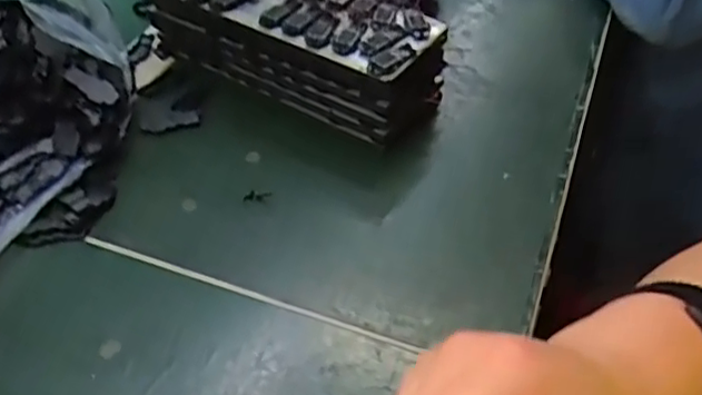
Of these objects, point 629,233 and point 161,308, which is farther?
point 629,233

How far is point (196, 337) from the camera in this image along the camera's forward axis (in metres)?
0.36

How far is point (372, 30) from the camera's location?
465 millimetres

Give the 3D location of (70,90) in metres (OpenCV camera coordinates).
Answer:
(-0.180, -0.068, 0.462)

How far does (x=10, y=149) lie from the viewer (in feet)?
1.45

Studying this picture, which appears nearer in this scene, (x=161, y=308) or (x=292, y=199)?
(x=161, y=308)

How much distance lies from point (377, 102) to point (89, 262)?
19.5 cm

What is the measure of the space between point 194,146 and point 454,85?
7.46 inches

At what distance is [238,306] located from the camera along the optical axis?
0.38 m

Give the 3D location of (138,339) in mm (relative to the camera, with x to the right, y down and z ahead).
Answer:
(-107, 72, 354)

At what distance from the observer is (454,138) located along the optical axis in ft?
1.79

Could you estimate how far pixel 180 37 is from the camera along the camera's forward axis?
521 millimetres

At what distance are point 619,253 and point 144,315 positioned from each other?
2.294 feet

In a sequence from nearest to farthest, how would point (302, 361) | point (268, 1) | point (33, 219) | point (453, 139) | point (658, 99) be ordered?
point (302, 361)
point (33, 219)
point (268, 1)
point (453, 139)
point (658, 99)

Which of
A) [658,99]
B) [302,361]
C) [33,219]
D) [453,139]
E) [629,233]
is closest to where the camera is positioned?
[302,361]

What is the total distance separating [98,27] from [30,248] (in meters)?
0.20

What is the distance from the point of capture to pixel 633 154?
2.535 feet

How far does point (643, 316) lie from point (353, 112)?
23.3 cm

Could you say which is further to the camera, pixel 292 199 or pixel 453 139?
pixel 453 139

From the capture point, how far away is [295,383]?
0.34 m

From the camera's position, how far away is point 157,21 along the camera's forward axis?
52.7 centimetres

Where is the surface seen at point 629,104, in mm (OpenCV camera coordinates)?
(285, -95, 724)

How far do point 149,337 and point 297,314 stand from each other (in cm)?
7.6
